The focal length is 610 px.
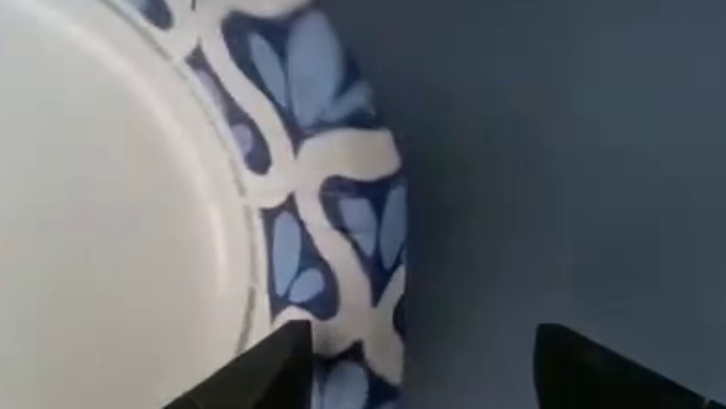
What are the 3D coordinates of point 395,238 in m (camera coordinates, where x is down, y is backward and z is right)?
(0.006, -0.099, 0.005)

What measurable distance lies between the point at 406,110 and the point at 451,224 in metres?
0.03

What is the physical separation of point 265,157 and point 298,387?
41 millimetres

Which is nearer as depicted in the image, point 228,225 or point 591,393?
point 591,393

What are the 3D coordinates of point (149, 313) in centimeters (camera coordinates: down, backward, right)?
(2.3, -12.7, -4.5)

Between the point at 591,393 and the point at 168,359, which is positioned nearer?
the point at 591,393

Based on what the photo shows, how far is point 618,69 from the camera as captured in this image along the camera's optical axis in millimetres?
114

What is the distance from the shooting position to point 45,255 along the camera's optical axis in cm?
12.9

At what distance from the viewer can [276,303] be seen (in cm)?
11.3

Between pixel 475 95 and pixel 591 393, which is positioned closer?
pixel 591 393

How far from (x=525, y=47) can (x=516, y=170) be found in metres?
0.02

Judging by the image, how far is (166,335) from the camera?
0.417 ft

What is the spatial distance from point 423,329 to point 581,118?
5.4cm

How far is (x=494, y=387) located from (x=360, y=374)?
0.04 m

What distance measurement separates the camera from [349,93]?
3.82 inches

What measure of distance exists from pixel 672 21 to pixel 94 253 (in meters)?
0.12

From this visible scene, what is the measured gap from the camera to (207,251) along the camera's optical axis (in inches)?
4.82

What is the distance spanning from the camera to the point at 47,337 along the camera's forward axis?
131mm

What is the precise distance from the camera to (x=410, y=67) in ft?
0.41

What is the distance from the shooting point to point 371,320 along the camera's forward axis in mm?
101

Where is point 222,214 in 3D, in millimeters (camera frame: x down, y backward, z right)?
(2, -120, -28)
